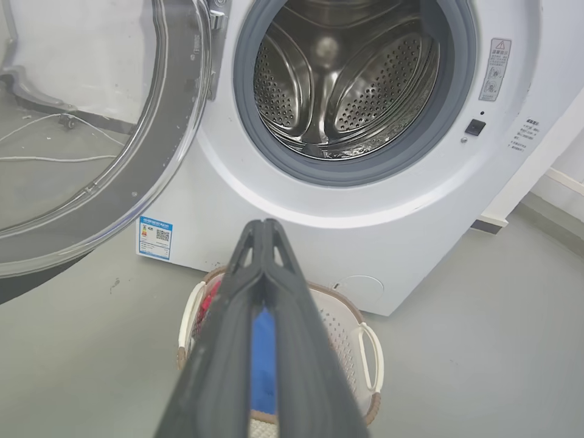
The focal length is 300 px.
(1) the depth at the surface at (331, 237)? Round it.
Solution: 59 cm from the camera.
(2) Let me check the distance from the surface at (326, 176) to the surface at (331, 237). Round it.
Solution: I'd say 13 cm.
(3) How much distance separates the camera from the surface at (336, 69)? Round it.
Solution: 77 cm.
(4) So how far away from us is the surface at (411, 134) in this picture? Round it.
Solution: That's 50 cm.
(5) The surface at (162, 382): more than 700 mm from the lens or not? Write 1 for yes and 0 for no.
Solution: 0
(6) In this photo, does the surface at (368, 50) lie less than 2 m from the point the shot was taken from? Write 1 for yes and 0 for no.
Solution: 1
